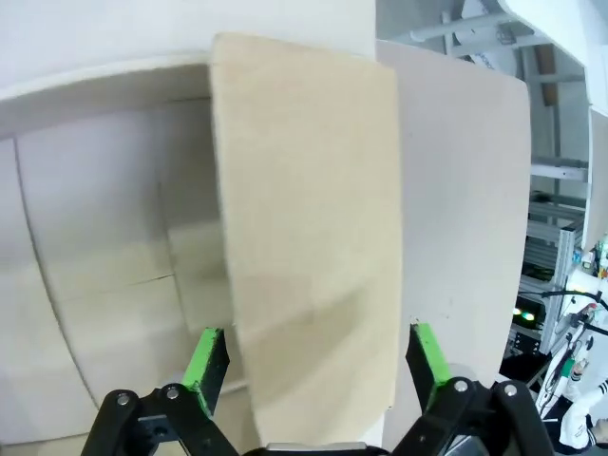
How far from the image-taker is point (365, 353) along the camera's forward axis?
190 millimetres

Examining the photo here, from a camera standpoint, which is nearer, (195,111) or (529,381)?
(195,111)

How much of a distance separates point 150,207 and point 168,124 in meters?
0.06

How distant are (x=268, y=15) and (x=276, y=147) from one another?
2.88 inches

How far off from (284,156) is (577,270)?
1.53 m

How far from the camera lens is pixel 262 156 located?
0.11m

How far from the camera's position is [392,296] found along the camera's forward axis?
0.667 ft

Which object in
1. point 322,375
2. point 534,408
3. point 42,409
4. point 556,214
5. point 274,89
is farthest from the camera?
point 556,214

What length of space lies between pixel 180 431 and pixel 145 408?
1.7cm

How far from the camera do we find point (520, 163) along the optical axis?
1.487ft

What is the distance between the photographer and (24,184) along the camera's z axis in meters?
0.17

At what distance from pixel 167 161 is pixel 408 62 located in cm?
25.2

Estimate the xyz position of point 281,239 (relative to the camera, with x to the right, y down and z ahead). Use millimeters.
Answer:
(-9, 1, 126)

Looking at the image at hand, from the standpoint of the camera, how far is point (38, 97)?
0.356 ft

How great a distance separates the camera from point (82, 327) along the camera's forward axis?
0.21 meters

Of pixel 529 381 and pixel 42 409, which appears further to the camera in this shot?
pixel 529 381

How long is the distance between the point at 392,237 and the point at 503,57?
204.5 centimetres

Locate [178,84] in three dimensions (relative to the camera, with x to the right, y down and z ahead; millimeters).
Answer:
(-68, -83, 163)

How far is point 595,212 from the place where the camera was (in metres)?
1.03

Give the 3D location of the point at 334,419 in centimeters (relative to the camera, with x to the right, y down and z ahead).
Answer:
(1.7, 10.4, 17.8)

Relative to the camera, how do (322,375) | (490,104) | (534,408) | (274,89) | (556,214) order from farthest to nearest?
(556,214) > (490,104) > (322,375) > (274,89) > (534,408)

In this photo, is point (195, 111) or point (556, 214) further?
point (556, 214)

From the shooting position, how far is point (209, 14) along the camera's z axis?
0.12 meters
